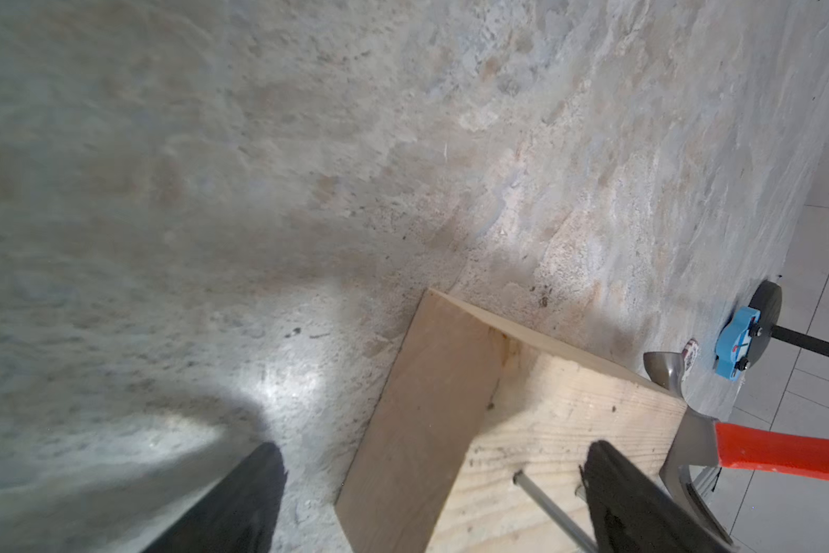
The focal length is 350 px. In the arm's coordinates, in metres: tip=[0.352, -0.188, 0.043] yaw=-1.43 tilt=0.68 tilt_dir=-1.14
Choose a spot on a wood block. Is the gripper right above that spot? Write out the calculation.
Wood block: pixel (497, 400)
Spot straight below the gripper: (435, 452)
Offset right in the picture: about 0.012 m
Offset up in the picture: about 0.015 m
Picture right, in the arm's axes = (cos(yaw), sin(yaw)) = (cos(-1.43), sin(-1.43)) = (0.140, -0.990)
Picture up, in the arm's axes = (-sin(yaw), cos(yaw)) = (0.990, 0.140)
Move = offset right * picture right + offset up * picture up = 0.012 * (0.140, -0.990) + 0.015 * (0.990, 0.140) = (0.017, -0.010) m
Target = tip + move = (0.352, -0.188) + (0.017, -0.010) = (0.369, -0.198) m
Length of the move = sqrt(0.017^2 + (-0.010)^2) = 0.01972 m
Lined up (within 0.02 m)? 0.01972 < 0.02, so yes
